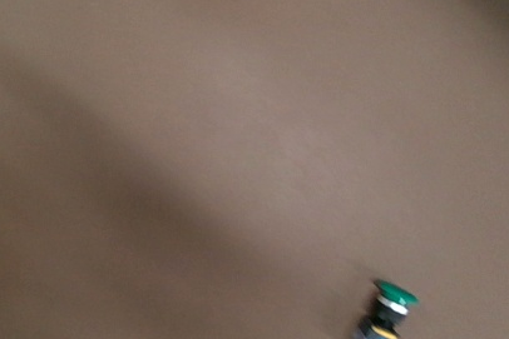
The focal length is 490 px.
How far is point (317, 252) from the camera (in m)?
0.479
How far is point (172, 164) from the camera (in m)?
0.477
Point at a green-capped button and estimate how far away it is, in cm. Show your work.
Location: (394, 293)
Edge pixels: (377, 285), (414, 303)
Size in the image = sqrt((414 - 377)^2 + (303 - 285)^2) = 41 px
Physical size: about 3.7 cm
Depth = focal length * physical size / size in the image = 490 * 3.7 / 41 = 44.2 cm
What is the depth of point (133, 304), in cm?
49.0
